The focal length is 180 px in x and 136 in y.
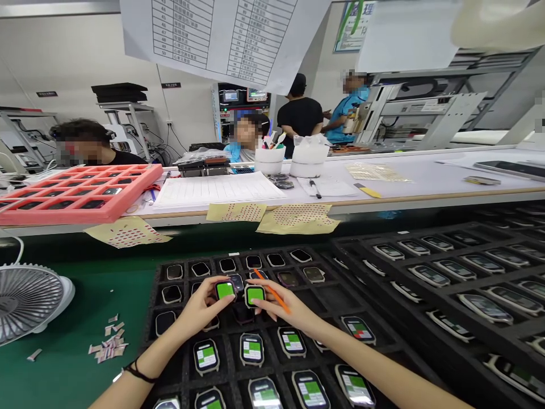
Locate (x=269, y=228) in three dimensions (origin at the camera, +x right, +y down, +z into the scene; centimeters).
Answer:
(-1.0, 7.5, 44.5)

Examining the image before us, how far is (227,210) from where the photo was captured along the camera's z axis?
0.366 m

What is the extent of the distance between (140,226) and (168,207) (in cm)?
8.5

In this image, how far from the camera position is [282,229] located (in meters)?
0.465

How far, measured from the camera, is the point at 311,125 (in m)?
1.974

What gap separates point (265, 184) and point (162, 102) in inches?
127.09

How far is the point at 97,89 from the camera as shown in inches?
52.65

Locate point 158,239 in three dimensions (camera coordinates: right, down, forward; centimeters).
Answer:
(-27.3, 11.4, 38.4)

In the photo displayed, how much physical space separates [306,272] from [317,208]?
0.707 feet

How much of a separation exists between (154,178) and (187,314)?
454 mm

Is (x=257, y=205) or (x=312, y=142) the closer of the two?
(x=257, y=205)

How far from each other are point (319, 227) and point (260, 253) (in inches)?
7.08

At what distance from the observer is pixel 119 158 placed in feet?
3.051

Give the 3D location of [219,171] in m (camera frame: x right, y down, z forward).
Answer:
(-0.193, -0.161, 0.647)

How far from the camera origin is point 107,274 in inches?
15.94

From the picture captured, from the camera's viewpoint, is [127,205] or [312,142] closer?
[127,205]

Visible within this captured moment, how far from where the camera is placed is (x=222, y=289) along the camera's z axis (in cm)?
33.1

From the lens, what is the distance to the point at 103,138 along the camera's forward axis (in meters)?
0.795

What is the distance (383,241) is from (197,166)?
559mm

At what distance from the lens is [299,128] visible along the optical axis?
6.351 feet
